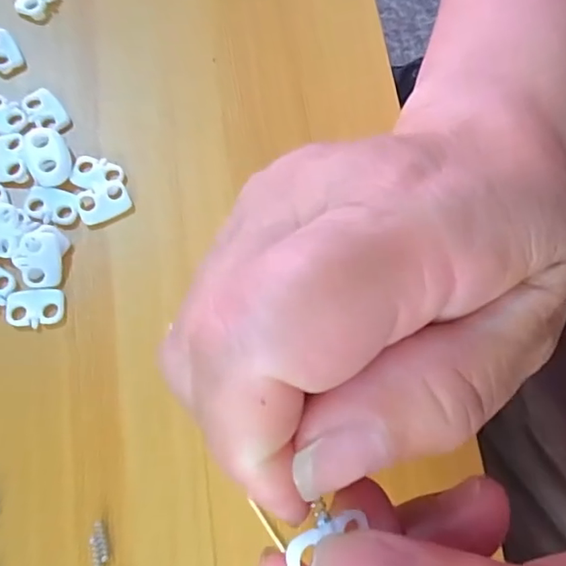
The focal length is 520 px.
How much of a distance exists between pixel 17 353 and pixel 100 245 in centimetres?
4.5

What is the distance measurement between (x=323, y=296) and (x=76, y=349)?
4.91 inches

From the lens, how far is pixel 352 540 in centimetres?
8.9

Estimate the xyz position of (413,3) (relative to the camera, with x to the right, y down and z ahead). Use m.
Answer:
(0.231, -0.493, 0.918)

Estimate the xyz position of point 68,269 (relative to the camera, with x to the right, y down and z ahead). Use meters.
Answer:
(-0.075, -0.005, 0.181)

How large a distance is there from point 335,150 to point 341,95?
0.423 feet

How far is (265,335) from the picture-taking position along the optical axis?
2.98 inches

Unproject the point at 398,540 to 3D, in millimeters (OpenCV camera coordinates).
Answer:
(20, 44, 90)

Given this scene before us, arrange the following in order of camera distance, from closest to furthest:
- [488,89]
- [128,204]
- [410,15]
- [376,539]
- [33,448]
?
[376,539]
[488,89]
[33,448]
[128,204]
[410,15]

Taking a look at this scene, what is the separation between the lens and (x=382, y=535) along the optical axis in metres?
0.091

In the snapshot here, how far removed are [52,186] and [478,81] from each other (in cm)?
14.6

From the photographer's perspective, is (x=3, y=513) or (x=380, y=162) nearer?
(x=380, y=162)

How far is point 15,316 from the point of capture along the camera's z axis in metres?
0.175

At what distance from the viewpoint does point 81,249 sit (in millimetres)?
184

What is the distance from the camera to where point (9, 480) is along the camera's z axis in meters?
0.160

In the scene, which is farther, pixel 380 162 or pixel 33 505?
pixel 33 505

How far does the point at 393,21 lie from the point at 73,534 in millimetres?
957

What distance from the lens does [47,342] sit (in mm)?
174

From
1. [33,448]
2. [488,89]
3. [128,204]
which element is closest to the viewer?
[488,89]

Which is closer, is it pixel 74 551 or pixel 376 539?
pixel 376 539

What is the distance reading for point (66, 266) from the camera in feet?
0.595

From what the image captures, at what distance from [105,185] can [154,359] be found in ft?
0.214

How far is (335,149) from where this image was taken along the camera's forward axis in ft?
0.336
